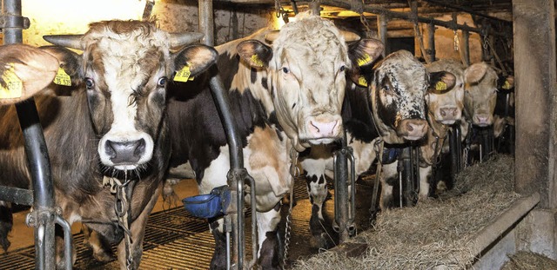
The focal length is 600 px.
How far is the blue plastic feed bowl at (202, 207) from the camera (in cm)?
353.7
